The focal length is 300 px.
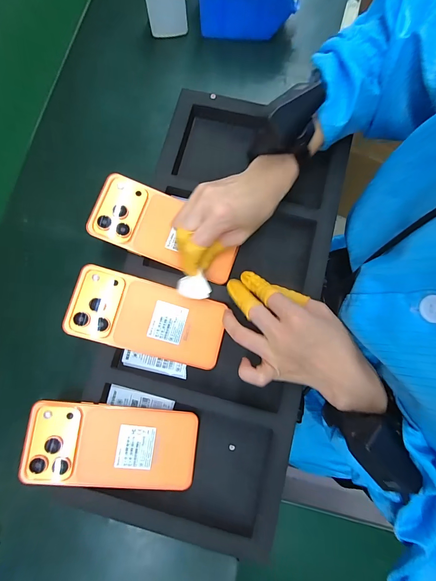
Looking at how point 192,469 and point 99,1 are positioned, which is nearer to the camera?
point 192,469

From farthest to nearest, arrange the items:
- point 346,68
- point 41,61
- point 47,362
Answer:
1. point 41,61
2. point 47,362
3. point 346,68

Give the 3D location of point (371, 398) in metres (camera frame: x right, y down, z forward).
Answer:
(0.136, 0.098, 0.259)

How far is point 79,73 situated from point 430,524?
25.02 inches

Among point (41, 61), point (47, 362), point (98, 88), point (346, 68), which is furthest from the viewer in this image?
point (41, 61)

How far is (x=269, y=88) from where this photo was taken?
0.442 metres

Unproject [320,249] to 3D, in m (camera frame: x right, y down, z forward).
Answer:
(0.119, -0.045, 0.348)

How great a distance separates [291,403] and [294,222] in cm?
20.5

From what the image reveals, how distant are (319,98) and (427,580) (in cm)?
44.0

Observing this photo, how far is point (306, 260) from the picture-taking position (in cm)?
35.0

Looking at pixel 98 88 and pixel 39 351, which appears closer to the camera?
pixel 39 351

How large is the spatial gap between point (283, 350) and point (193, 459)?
5.92 inches

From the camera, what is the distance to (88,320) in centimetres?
30.1

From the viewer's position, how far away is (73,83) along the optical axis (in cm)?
41.2

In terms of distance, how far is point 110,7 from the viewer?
0.442 meters

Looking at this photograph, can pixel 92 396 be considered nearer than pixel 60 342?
Yes

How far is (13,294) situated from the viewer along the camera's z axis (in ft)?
1.175

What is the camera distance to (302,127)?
281mm

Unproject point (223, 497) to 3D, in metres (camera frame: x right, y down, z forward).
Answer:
(0.005, 0.211, 0.288)

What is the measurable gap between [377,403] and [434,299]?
105 millimetres

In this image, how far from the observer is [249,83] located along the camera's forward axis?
1.453 feet

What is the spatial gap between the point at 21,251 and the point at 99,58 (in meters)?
0.291

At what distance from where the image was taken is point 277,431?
293mm
